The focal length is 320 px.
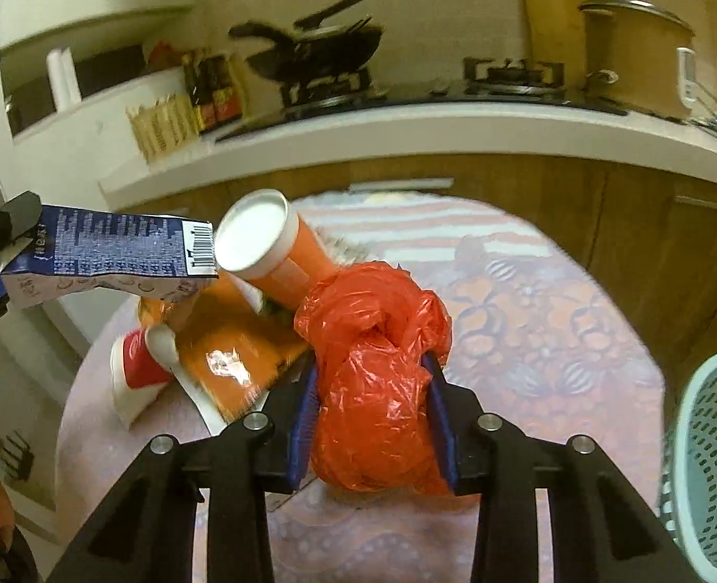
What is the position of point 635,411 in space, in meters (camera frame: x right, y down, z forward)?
(0.186, 0.083, 0.144)

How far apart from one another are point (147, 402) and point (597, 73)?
838 mm

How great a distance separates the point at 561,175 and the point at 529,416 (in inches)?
13.08

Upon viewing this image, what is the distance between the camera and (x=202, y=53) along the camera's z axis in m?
0.692

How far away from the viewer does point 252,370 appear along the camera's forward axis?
195 millimetres

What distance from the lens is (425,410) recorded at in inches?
3.73

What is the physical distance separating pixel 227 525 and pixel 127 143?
902 mm

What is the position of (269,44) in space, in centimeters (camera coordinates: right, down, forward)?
(-29.5, -77.5, 76.1)

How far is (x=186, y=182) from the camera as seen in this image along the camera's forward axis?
0.489 metres

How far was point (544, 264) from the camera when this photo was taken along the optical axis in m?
0.262

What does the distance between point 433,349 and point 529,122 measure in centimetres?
34.2

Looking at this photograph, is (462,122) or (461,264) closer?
(461,264)

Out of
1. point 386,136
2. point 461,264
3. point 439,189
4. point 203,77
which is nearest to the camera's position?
point 461,264

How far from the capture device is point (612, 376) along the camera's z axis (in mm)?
168

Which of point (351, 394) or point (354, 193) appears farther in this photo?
point (354, 193)

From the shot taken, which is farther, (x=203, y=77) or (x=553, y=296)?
(x=203, y=77)

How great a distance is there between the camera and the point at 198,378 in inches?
7.52

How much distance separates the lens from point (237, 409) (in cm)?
17.7

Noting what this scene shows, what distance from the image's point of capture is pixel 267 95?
0.881 m

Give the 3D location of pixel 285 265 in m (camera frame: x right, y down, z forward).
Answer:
(-0.044, -0.016, 0.190)

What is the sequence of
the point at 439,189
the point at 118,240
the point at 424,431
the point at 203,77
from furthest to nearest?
the point at 203,77 > the point at 439,189 > the point at 118,240 > the point at 424,431

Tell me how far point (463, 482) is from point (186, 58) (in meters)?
1.072

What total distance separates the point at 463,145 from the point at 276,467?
39.0 centimetres
